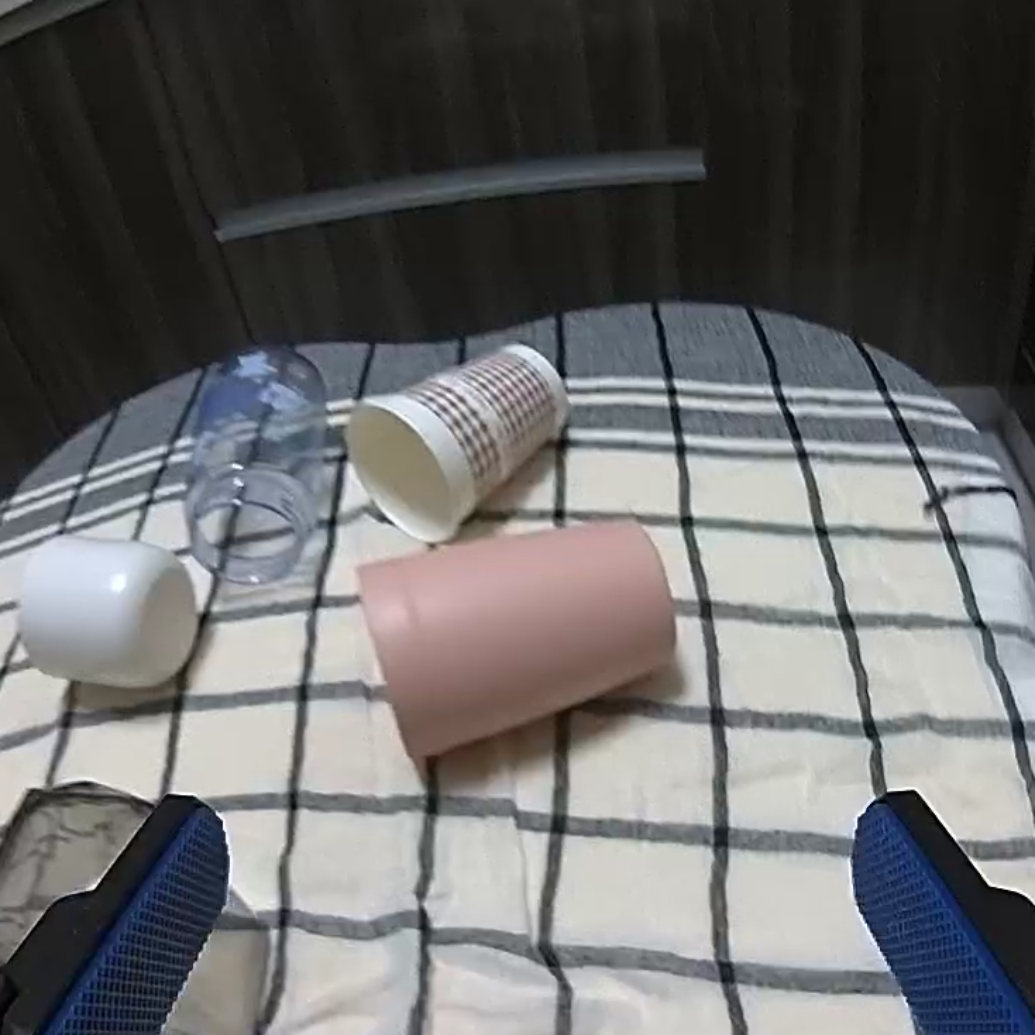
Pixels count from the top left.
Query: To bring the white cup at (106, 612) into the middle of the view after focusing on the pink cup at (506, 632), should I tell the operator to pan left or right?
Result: left
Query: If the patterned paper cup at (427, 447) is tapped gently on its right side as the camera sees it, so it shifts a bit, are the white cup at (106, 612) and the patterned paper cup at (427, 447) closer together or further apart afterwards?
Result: closer together
